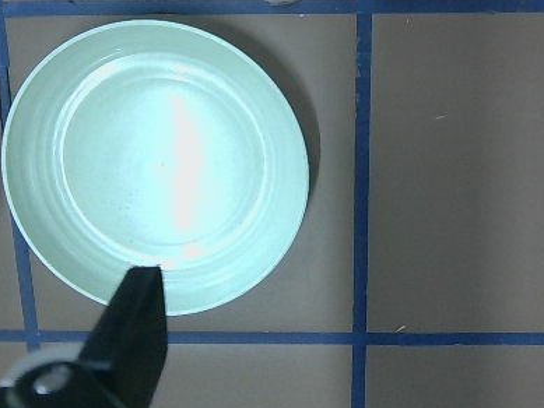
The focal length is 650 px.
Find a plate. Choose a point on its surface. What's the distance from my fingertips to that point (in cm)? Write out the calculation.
Where the fingertips would meet: pixel (360, 278), depth ≈ 15.9 cm
Plate: pixel (154, 148), depth ≈ 43.5 cm
Ahead = object depth - fingertip depth = 43.5 - 15.9 = 27.6 cm
Right of the fingertips ≈ -11.7 cm
Down from the fingertips ≈ -2.0 cm
Distance = √(ahead² + right² + down²) = √(27.6² + (-11.7)² + (-2.0)²) = 30.0 cm
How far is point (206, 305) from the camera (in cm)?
44.1
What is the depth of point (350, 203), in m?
0.45
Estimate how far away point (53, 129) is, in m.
0.43
